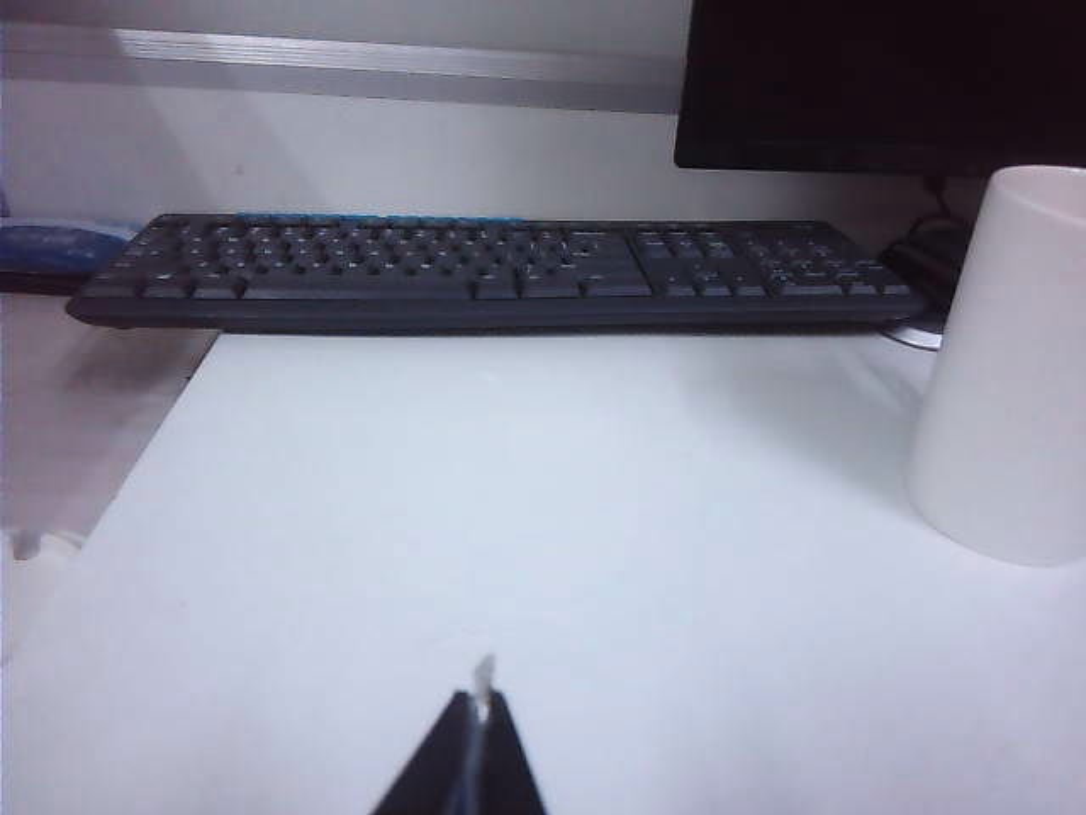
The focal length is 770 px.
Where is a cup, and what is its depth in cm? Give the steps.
Location: (1010, 365)
Edges: (996, 174), (996, 556)
Span in pixels = 556 - 174 = 382 px
True span ~ 13.3 cm
Distance from the camera = focal length * true span / span in pixels = 770 * 13.3 / 382 = 26.8 cm
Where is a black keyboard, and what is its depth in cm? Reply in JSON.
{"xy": [494, 269], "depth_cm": 42.4}
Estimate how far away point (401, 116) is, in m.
0.564
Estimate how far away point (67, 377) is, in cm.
44.3
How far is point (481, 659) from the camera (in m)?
0.228
